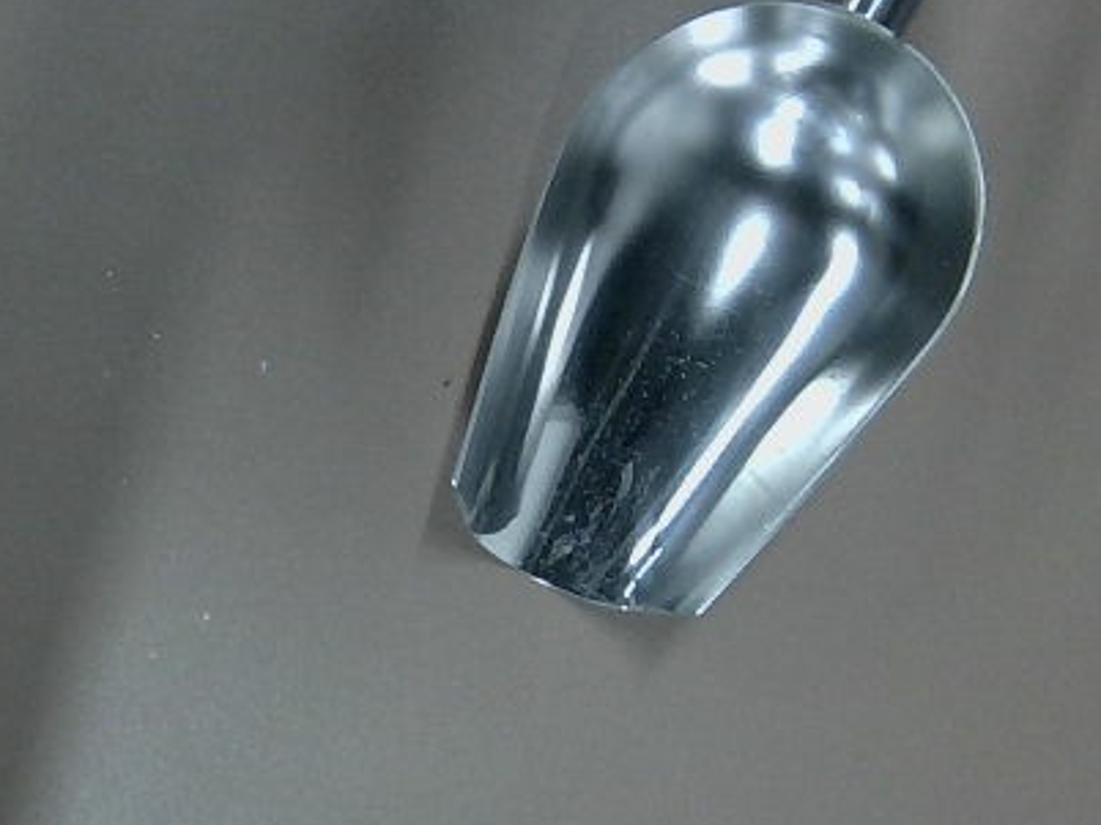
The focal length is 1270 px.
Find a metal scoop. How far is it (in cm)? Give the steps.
Pixel: (751, 245)
Edge pixels: (597, 91), (974, 249)
Size in pixels = sqrt((974 - 597)**2 + (249 - 91)**2) = 409 px
Real size ~ 9.1 cm
Distance = focal length * real size / size in pixels = 1270 * 9.1 / 409 = 28.3 cm
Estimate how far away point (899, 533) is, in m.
0.33
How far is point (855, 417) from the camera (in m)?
0.29
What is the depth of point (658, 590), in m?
0.31
